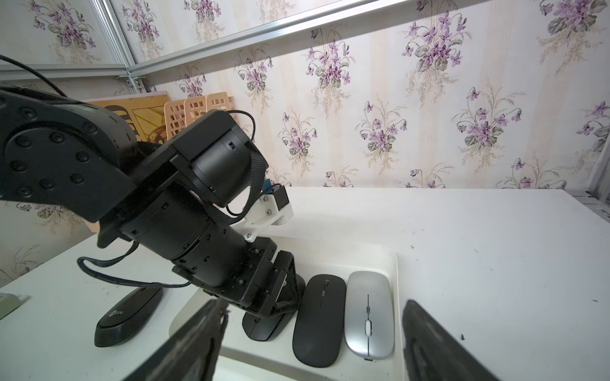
<question>will need to grip the silver mouse at 369,311, how wide is it
I need it in mm. Number only.</question>
<answer>61</answer>
<question>How wide is the small black plastic computer mouse at 121,322 where the fingers would close on it? I need it in mm. Number only.</question>
<answer>51</answer>
